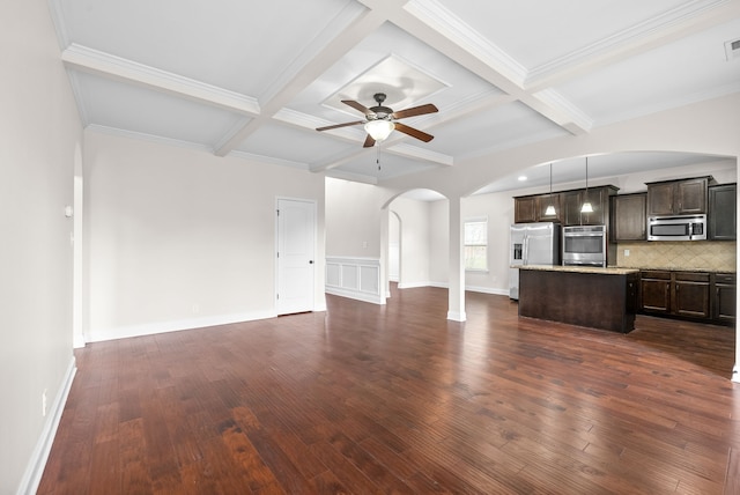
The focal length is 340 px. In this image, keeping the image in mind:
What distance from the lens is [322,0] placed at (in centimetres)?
213

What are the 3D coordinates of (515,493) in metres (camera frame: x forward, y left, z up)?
(1.72, -0.74, -1.25)

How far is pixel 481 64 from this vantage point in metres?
2.63

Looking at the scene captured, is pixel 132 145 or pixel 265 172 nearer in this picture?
pixel 132 145

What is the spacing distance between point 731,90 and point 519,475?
3944 millimetres

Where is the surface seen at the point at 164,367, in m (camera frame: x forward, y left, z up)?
(3.51, 2.13, -1.24)

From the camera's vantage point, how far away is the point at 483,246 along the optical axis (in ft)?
30.5

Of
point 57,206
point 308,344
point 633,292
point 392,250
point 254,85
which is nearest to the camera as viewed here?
point 57,206

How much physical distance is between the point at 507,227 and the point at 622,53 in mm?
6421

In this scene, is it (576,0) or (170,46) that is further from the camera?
(170,46)

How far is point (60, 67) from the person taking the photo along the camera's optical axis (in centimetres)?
262

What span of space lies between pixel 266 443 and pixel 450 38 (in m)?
2.95

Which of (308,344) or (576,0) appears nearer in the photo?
(576,0)

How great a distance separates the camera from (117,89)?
3322 millimetres

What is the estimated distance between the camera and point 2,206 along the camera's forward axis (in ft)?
4.57

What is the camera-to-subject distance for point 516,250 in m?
7.85

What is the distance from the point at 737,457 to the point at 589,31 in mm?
2904

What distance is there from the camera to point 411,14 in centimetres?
211

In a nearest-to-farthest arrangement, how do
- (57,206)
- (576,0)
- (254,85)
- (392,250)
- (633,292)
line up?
(576,0) < (57,206) < (254,85) < (633,292) < (392,250)

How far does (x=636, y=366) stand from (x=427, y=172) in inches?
162

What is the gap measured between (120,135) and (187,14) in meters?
3.10

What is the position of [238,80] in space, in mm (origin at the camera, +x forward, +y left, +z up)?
(3131, 1215, 1547)

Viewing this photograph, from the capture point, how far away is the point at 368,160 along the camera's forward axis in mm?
5809
